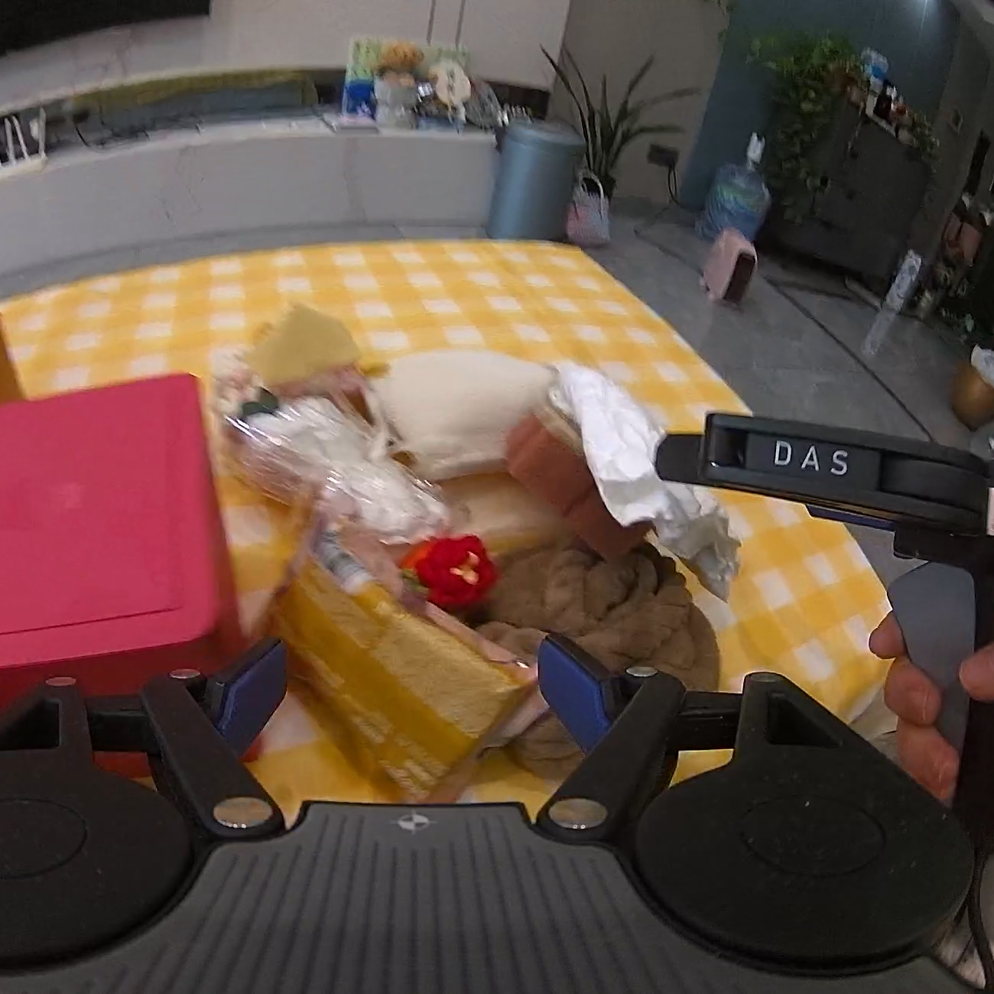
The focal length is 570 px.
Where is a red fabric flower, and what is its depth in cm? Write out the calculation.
Location: (454, 571)
Opposite edges: (434, 539), (469, 605)
Size in the image = √((469 - 434)² + (605 - 539)²) = 75 px
True size ≈ 3.3 cm
Depth = focal length × true size / size in the image = 570 × 3.3 / 75 = 25.1 cm
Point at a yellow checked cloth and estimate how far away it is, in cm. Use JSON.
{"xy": [802, 612], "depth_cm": 31.4}
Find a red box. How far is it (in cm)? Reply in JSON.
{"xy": [63, 543], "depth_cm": 14.4}
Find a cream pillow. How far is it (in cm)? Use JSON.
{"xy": [454, 405], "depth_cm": 35.0}
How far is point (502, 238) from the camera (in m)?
1.603
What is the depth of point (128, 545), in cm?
14.7
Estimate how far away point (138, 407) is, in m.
0.183
